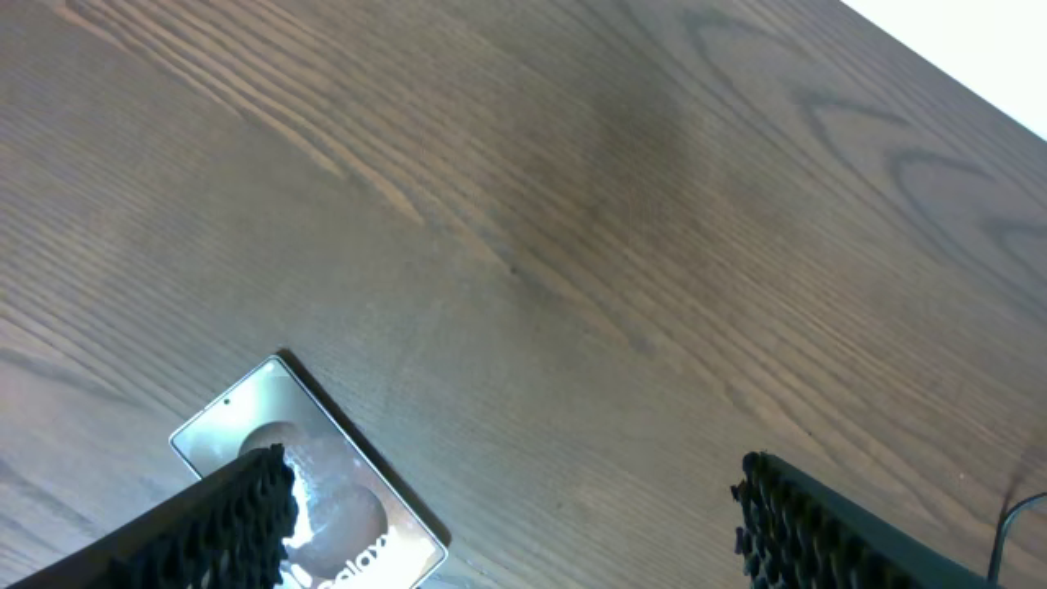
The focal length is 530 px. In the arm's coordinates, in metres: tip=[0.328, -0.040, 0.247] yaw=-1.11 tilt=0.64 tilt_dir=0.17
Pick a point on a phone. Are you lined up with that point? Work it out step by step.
Phone: pixel (362, 545)
Spot straight below the gripper: (442, 405)
Offset right in the image ≈ -0.046 m
Offset up in the image ≈ -0.083 m
Image right, in the arm's axes = (cos(yaw), sin(yaw)) = (cos(-1.11), sin(-1.11)) = (0.445, -0.896)
Image up, in the arm's axes = (-sin(yaw), cos(yaw)) = (0.896, 0.445)
Move = offset right · image right + offset up · image up = -0.046 · (0.445, -0.896) + (-0.083) · (0.896, 0.445) = (-0.095, 0.004) m
Goal = tip + move = (0.328, -0.040) + (-0.095, 0.004) = (0.233, -0.036) m
Distance to move = √((-0.095)² + 0.004²) = 0.095 m
Lined up (within 0.02 m)? 0.095 ≥ 0.02, so no
